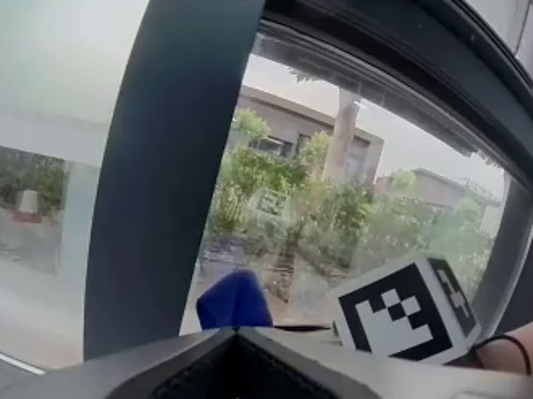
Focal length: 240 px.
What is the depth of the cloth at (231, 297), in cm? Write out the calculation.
Actual span: about 6.6 cm
Opposite edges: (197, 299), (265, 297)
Span in pixels = sqrt((265 - 197)^2 + (299 - 297)^2) = 68 px
Distance from the camera = focal length * actual span / span in pixels = 240 * 6.6 / 68 = 23.3 cm
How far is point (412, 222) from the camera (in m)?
0.429
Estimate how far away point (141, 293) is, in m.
0.168
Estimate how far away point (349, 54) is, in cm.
26.3
